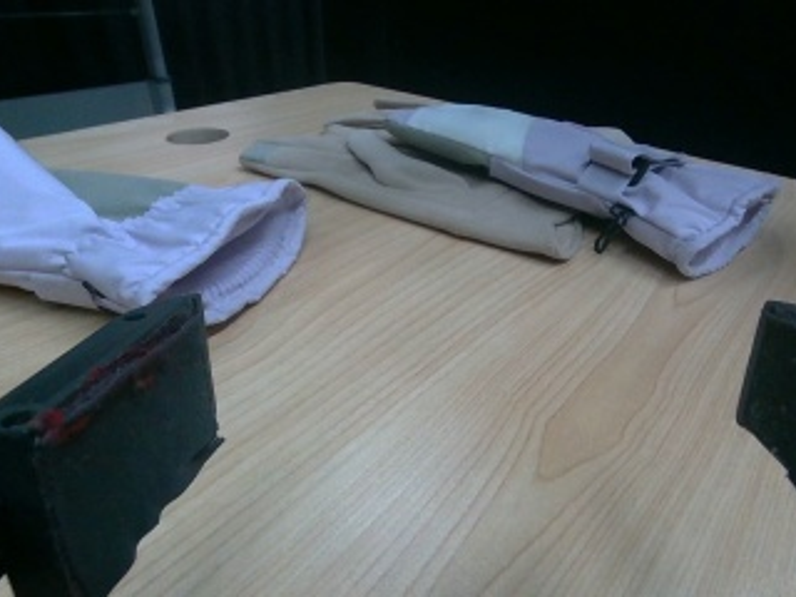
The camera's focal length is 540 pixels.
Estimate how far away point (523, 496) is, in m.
0.157
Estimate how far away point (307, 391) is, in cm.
19.2
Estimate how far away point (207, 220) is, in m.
0.228
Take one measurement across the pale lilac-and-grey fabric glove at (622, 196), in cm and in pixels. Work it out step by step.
Physical size ≈ 23.1 cm
Edge pixels: (390, 134), (755, 233)
Size in pixels = √((755 - 390)² + (233 - 134)²) = 378 px
